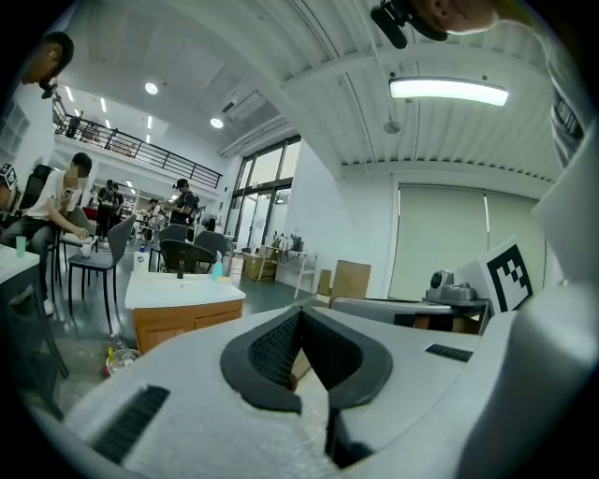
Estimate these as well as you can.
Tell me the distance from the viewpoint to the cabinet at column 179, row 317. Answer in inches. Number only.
18.9

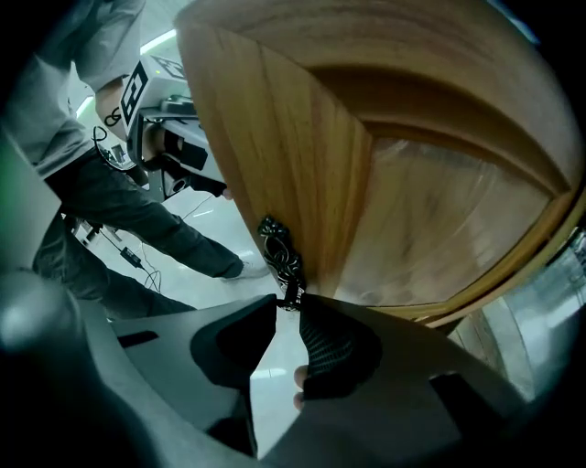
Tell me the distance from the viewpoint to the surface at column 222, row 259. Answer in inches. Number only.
20.4

